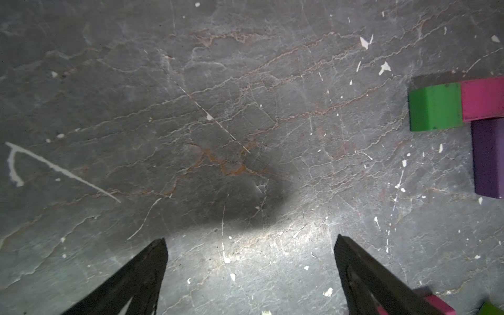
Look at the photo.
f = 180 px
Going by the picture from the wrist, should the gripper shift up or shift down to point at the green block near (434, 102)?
up
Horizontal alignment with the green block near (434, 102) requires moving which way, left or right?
right
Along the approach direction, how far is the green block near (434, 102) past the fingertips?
6.6cm
